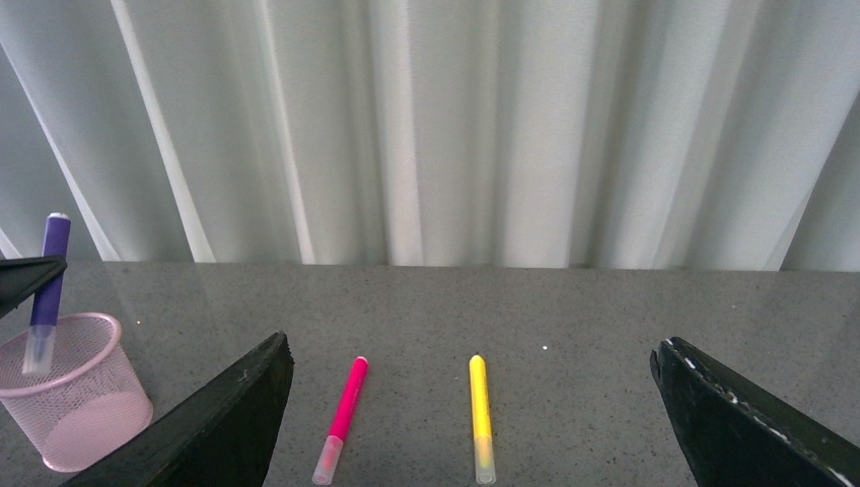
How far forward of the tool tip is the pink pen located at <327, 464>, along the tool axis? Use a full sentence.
Along the gripper's pointing direction, the pink pen located at <327, 464> lies ahead of the fingertips by 0.15 m.
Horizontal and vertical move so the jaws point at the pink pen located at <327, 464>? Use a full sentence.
To face the pink pen located at <327, 464> head-on, the hand should translate 0.09 m left and 0.26 m down.
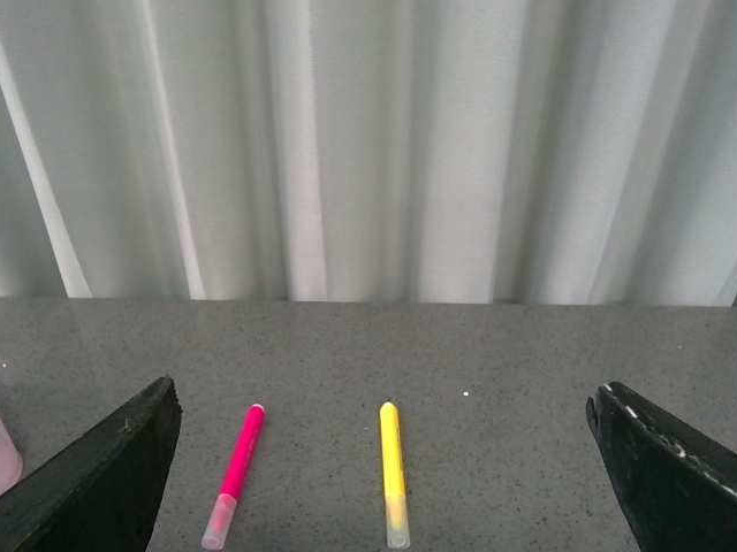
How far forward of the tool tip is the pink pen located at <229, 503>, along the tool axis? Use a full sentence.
Along the gripper's pointing direction, the pink pen located at <229, 503> lies ahead of the fingertips by 0.17 m.
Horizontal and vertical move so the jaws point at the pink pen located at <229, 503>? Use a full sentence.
To face the pink pen located at <229, 503> head-on, the hand should translate 0.09 m left and 0.27 m down.
